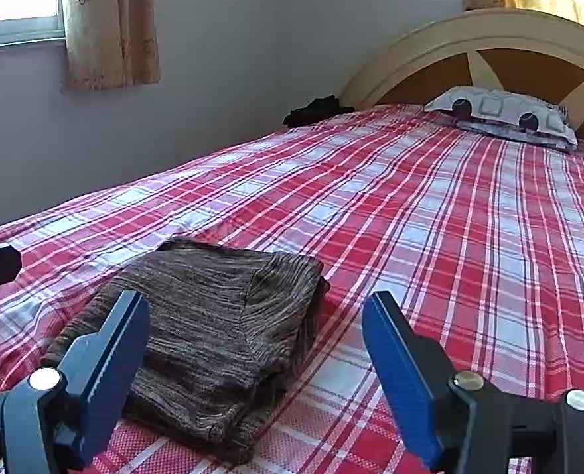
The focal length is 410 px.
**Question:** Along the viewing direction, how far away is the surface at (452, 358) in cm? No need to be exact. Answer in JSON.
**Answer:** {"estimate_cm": 38}

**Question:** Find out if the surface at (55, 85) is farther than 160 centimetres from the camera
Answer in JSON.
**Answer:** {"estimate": false}

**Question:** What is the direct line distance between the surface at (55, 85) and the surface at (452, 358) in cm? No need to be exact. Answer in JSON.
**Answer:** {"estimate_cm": 141}

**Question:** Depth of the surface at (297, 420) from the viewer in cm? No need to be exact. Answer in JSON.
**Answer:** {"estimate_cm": 31}

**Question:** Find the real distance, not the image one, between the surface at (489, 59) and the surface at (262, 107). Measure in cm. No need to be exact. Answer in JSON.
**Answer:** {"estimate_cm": 124}

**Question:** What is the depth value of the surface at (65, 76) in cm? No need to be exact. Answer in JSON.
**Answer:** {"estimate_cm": 119}

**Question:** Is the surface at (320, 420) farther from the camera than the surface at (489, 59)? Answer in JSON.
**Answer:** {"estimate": false}

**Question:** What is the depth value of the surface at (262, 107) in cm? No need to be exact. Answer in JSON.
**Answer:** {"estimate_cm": 219}

